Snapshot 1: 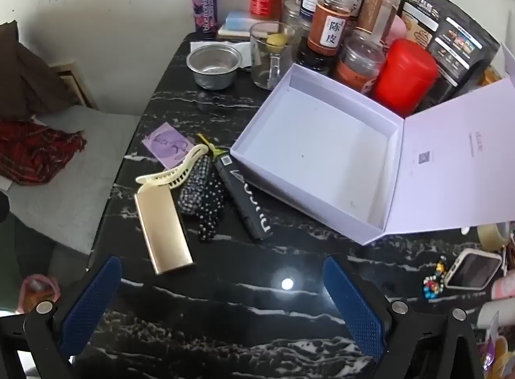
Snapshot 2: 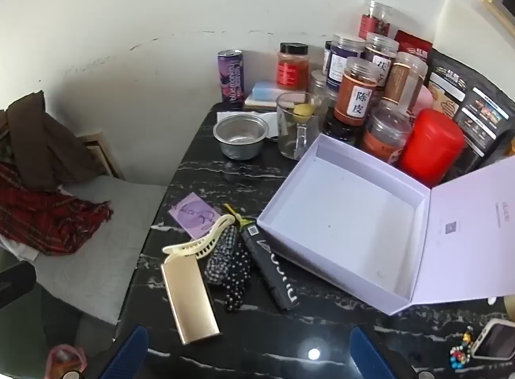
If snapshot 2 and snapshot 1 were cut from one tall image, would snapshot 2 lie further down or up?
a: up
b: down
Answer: a
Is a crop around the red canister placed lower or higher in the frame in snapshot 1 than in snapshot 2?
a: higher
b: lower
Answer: a
